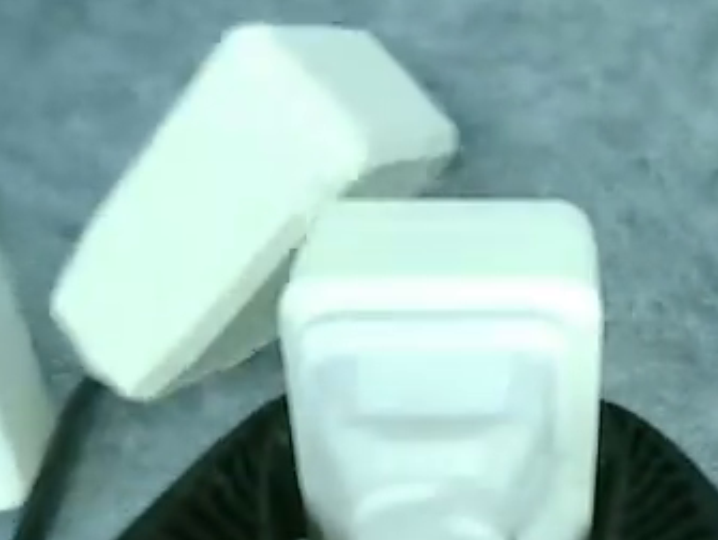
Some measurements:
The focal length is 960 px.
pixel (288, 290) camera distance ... 3.9 inches
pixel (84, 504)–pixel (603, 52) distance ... 4.5 inches
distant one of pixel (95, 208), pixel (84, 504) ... pixel (84, 504)
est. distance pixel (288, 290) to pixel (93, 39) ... 2.1 inches
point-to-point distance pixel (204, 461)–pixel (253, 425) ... 0.4 inches
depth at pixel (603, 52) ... 4.9 inches
